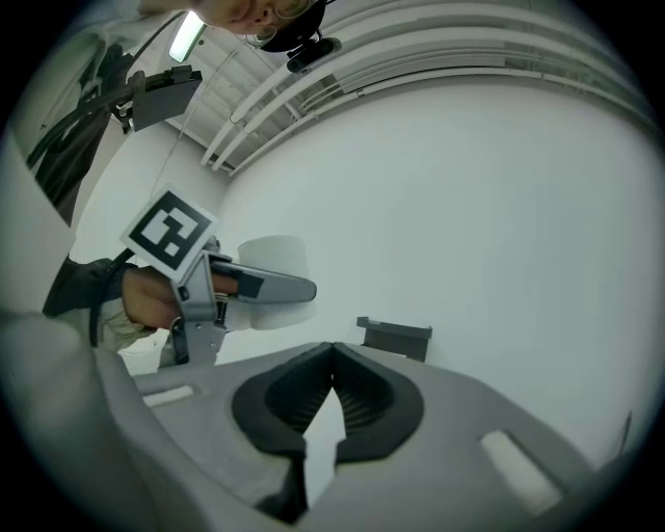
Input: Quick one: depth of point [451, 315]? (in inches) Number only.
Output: 12.9
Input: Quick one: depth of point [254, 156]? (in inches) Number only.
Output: 54.2
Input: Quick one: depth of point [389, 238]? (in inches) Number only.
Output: 18.5
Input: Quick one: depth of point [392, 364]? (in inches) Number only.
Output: 2.9
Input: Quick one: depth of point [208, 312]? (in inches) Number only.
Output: 3.7
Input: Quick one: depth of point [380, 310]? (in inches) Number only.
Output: 16.7
